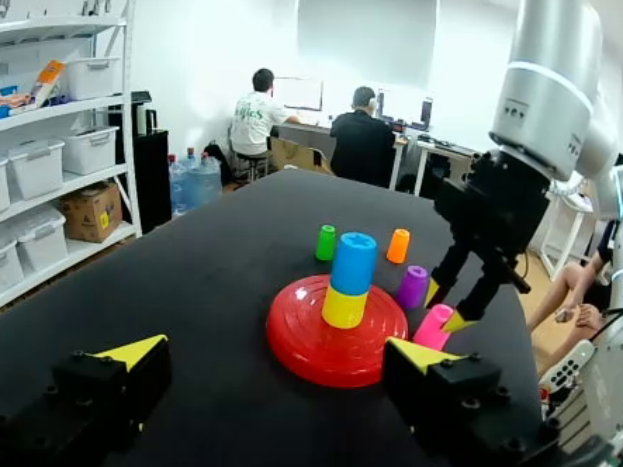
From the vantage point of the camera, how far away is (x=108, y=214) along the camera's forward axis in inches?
54.56

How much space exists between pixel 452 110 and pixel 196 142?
8.498 ft

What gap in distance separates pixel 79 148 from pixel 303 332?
1481 mm

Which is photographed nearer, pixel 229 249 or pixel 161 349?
pixel 161 349

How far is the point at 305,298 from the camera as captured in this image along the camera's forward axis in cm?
36.1

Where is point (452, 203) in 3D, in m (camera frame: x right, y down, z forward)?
(0.117, -0.024, 0.224)

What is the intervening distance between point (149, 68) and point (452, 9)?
3057 mm

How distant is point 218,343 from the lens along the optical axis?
302 mm

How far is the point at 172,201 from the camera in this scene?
2.033 meters

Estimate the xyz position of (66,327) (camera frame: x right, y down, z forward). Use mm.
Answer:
(-293, 117, 256)

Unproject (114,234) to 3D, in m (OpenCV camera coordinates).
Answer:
(-1.116, 0.005, 1.423)

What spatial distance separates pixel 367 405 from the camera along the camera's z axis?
25.6 cm

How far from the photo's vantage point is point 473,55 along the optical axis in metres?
2.369

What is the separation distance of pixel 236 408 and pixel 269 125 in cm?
236.0

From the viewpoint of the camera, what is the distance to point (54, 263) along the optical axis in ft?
3.563

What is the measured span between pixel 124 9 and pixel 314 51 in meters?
2.299

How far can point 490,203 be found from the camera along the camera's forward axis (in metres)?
0.215

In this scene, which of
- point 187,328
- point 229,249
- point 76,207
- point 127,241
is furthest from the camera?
point 127,241

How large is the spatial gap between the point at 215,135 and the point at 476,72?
9.170 feet

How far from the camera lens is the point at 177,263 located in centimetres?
42.4

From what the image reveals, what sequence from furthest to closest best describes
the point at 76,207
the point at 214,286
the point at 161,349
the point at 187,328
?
the point at 76,207, the point at 214,286, the point at 187,328, the point at 161,349

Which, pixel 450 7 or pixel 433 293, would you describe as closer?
pixel 433 293

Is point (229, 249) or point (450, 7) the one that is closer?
point (229, 249)
